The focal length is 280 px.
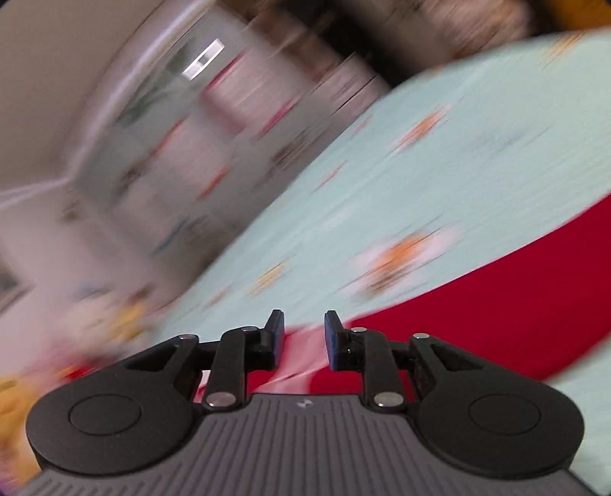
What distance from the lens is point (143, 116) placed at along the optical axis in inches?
76.24

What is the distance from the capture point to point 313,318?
289 mm

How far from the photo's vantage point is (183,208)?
2259 mm

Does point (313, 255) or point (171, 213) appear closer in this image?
point (313, 255)

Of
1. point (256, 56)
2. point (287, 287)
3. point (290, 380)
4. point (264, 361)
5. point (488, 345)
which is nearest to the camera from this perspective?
point (264, 361)

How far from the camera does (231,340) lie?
0.093 meters

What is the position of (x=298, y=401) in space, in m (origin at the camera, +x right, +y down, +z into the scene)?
(-0.002, 0.037, 0.062)

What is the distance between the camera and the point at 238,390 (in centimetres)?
6.4

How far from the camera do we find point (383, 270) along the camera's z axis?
26.1 cm

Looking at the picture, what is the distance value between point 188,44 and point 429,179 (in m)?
2.498

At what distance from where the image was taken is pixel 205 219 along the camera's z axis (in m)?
2.314

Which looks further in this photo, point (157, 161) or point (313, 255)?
point (157, 161)

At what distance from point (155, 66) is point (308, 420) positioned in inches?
107.22

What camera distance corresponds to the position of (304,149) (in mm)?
2222

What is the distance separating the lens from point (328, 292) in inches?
12.14

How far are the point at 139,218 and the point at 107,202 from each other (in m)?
0.387

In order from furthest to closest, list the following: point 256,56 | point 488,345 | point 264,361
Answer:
point 256,56, point 488,345, point 264,361

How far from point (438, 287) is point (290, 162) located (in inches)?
86.36

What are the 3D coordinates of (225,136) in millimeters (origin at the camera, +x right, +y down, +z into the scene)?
(-658, -920, 2119)

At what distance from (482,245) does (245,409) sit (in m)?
0.199

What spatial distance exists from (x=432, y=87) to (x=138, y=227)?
2.482m

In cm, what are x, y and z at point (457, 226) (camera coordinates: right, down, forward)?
(13.2, -2.0, 22.3)

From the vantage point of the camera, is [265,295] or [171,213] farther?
[171,213]
